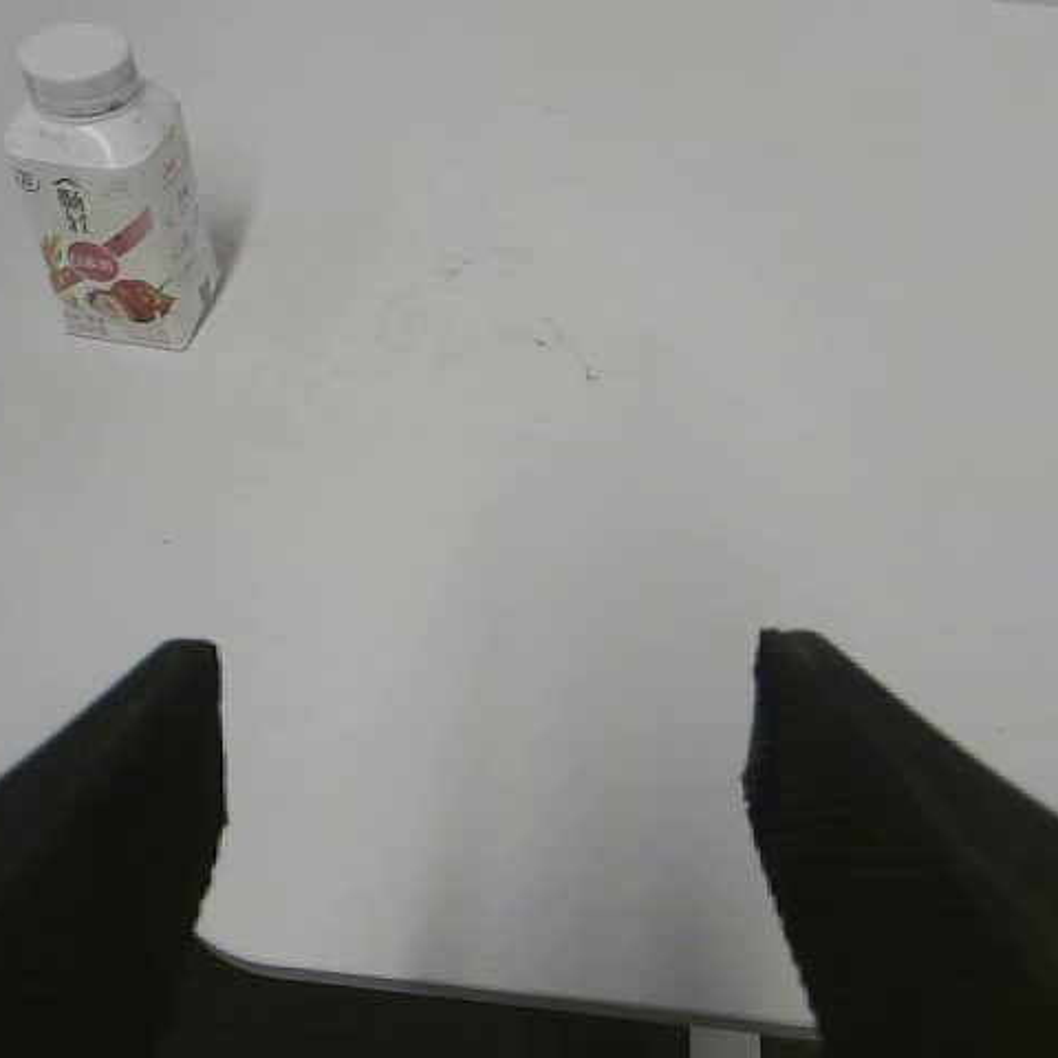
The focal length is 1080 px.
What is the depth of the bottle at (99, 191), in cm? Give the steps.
Actual span ~ 6.4 cm
Opposite edges: (25, 208), (192, 171)
Span in the image = sqrt((192 - 25)**2 + (208 - 171)**2) = 171 px
Depth = focal length * actual span / span in the image = 1080 * 6.4 / 171 = 40.4 cm
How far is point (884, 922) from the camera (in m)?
0.09
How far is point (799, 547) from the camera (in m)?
0.42
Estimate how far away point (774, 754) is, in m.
0.11
